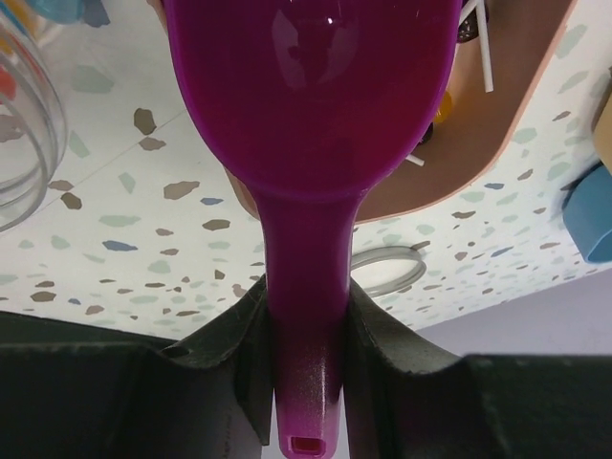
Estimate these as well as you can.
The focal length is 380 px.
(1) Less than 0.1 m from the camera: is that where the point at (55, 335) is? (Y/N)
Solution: N
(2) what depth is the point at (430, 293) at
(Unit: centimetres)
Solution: 42.3 cm, roughly.
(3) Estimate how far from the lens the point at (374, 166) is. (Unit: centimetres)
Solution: Around 8.5 cm.
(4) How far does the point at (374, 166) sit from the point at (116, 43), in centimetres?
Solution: Approximately 10.0 cm.
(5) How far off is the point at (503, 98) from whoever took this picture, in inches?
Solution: It's 5.2 in away.
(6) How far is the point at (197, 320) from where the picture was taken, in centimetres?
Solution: 36.0 cm or so.
